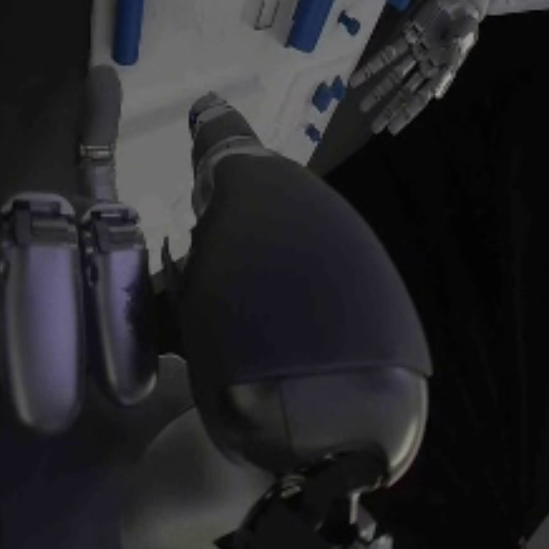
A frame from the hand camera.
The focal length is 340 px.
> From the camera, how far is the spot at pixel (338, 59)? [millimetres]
368 mm, roughly.
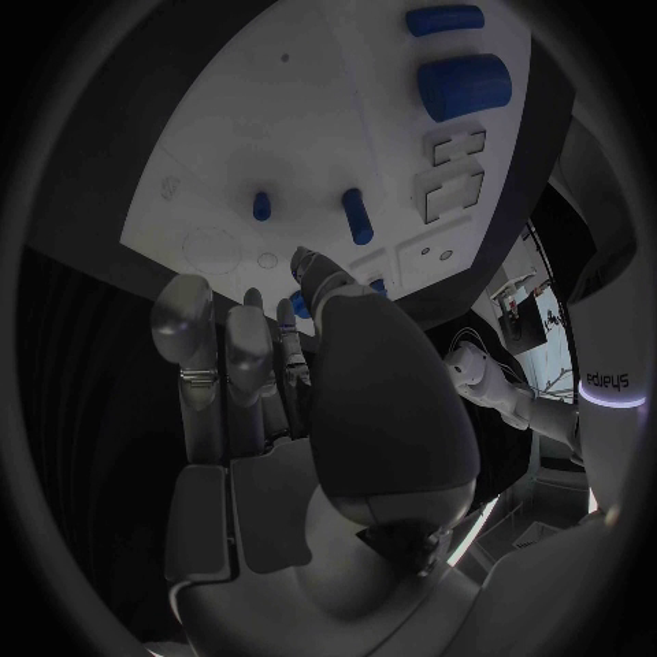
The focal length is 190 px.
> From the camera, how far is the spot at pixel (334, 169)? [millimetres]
113 mm, roughly.
